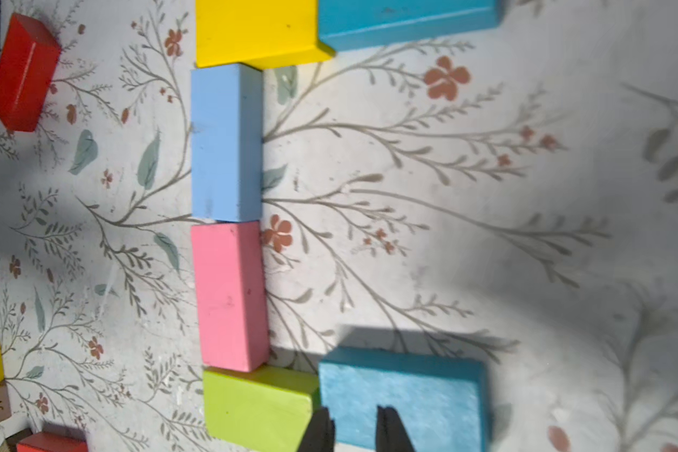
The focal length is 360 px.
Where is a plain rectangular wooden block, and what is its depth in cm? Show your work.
Position in the image: (223, 88)
Edge pixels: (191, 143), (262, 143)
Size in pixels = 262 - 191 = 71 px
Physical size ≈ 3.1 cm
Depth = focal length · physical size / size in pixels = 360 · 3.1 / 71 = 15.7 cm
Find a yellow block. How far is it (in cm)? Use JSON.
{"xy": [256, 12], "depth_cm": 14.1}
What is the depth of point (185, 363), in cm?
19.5
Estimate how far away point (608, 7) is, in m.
0.105
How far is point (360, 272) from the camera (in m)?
0.146
